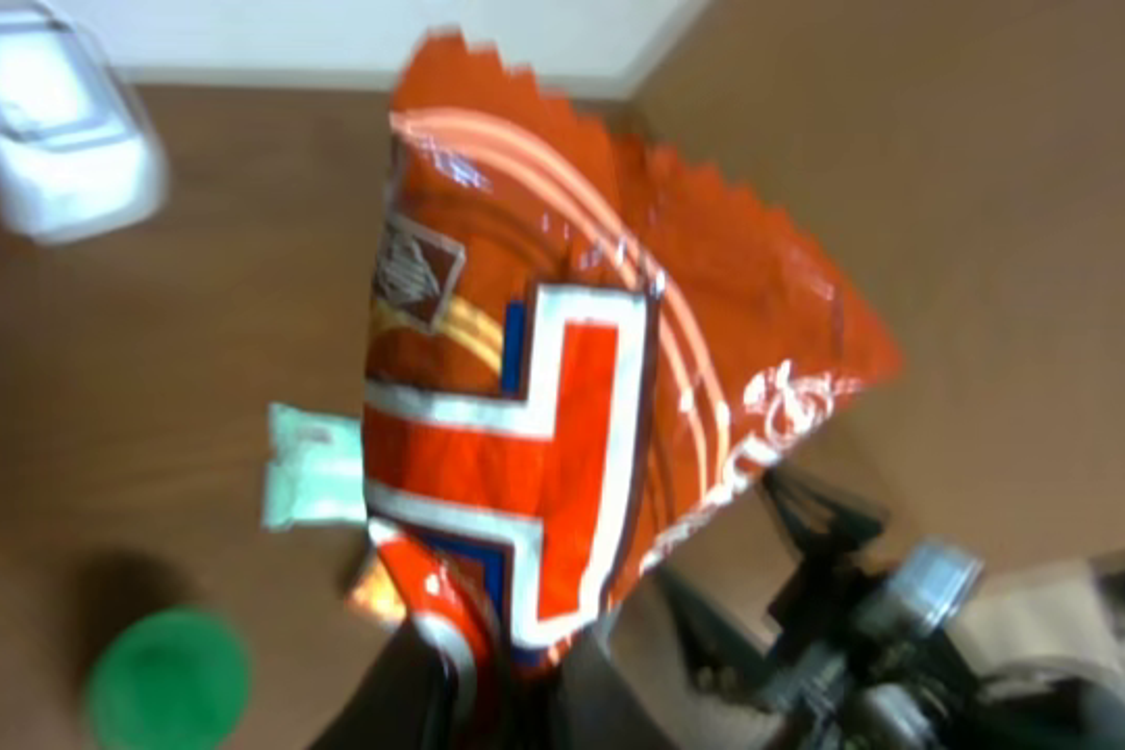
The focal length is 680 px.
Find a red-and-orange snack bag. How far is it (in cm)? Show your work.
Position in the image: (628, 334)
Endpoints: (391, 187), (688, 533)
Span in pixels = √((688 - 391)² + (533 - 187)²) = 456 px
Physical span ≈ 5.2 cm
Depth = focal length · physical span / span in pixels = 680 · 5.2 / 456 = 7.8 cm
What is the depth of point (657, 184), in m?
0.082
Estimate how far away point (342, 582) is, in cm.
45.1
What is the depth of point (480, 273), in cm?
7.3
